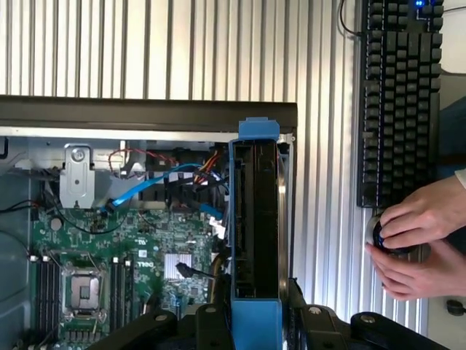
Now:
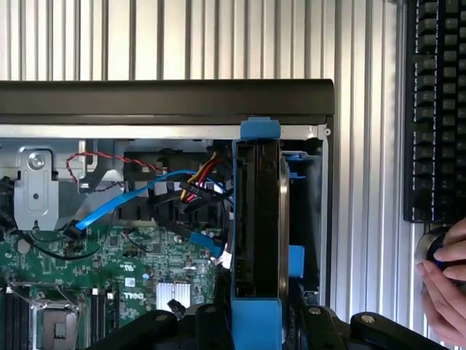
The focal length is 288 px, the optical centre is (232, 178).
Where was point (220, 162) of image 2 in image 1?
[219, 158]
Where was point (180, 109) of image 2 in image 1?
[194, 120]
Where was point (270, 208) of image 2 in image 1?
moved
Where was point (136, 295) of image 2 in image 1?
[147, 264]
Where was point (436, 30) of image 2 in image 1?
[381, 63]
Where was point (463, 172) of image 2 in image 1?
[398, 169]
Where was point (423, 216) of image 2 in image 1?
[369, 202]
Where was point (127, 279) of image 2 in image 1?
[140, 251]
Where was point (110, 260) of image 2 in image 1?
[127, 236]
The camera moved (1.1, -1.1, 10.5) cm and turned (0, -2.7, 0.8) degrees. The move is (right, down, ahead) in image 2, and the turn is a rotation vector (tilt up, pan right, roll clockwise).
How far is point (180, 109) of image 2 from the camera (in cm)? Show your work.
Match in image 1: (194, 120)
Lens distortion: small
With the camera's turn undone = (194, 120) rotated by (0, 2.7, -0.8) degrees = (207, 121)
Parallax in x = 207 - 180 = 27 px
Pixels from centre = 207 - 232 = -25 px
Depth = (focal length · move right - pixels from centre · move ahead) / parallax = (288 · 1.1 - (-25) · 10.5) / 27 = (316.8 - (-262.5)) / 27 = 579.3 / 27 = 21.5 cm
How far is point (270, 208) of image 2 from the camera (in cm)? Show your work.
Match in image 1: it moved, so can't triangulate
Depth by eye ≈ 11.6 cm
